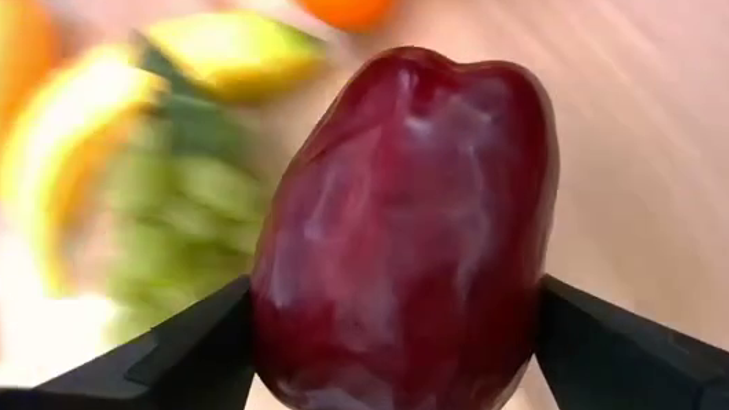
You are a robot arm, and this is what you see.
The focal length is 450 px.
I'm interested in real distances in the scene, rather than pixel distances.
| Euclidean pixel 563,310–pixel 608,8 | 12.1 cm |
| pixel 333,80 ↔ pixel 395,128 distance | 12.2 cm |
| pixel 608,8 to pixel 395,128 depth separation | 7.9 cm |
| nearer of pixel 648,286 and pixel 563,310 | pixel 563,310 |
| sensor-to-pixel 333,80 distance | 19.3 cm |
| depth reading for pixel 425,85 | 8.1 cm |
